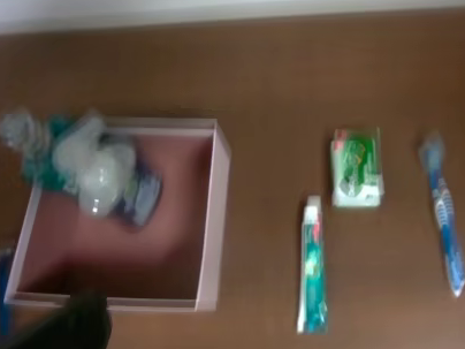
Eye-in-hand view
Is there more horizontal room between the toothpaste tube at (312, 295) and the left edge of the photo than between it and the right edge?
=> yes
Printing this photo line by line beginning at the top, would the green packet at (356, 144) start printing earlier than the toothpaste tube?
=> yes
